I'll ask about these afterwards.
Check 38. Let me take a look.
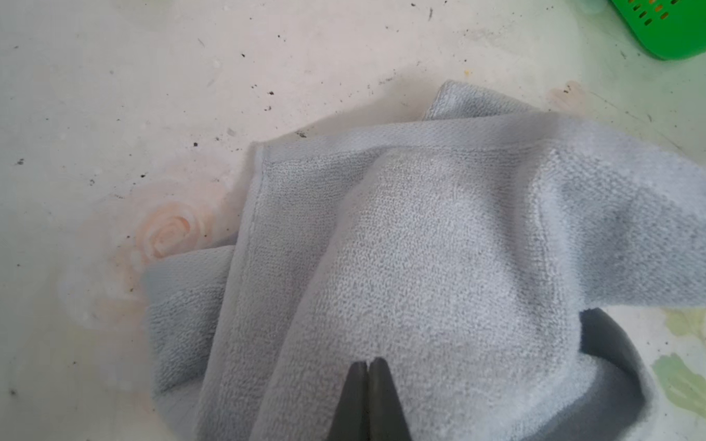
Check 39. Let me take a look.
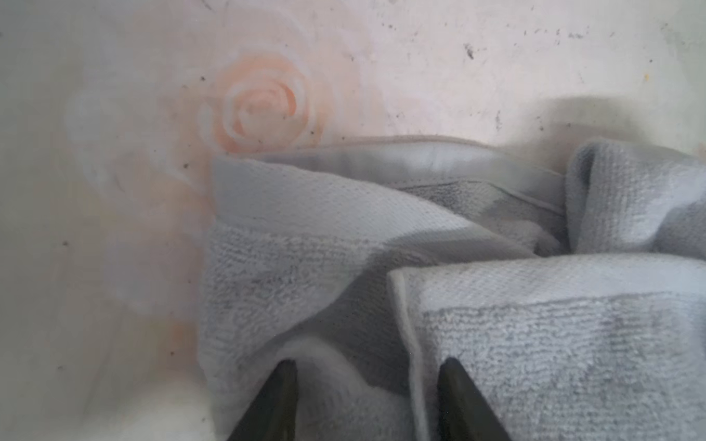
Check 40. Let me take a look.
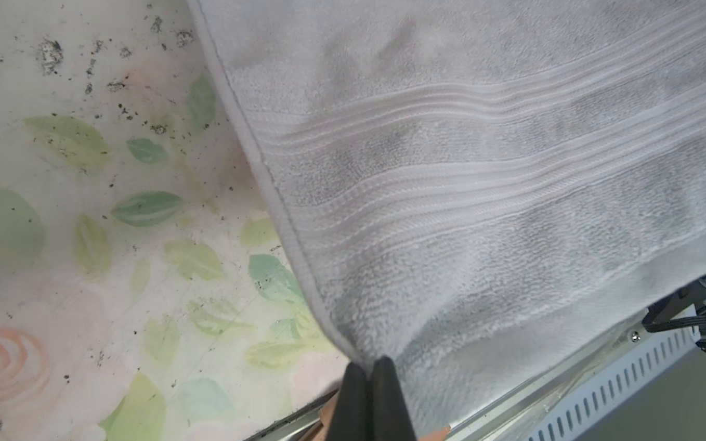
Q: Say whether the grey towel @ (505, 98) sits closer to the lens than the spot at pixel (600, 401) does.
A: Yes.
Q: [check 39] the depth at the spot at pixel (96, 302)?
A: 10.1cm.
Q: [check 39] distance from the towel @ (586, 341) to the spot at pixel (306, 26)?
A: 12.7cm.
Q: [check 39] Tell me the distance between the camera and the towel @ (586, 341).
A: 10.7cm.
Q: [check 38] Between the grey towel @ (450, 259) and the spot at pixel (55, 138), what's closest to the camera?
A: The grey towel @ (450, 259).
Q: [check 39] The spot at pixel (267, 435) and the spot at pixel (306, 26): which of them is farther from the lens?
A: The spot at pixel (306, 26).
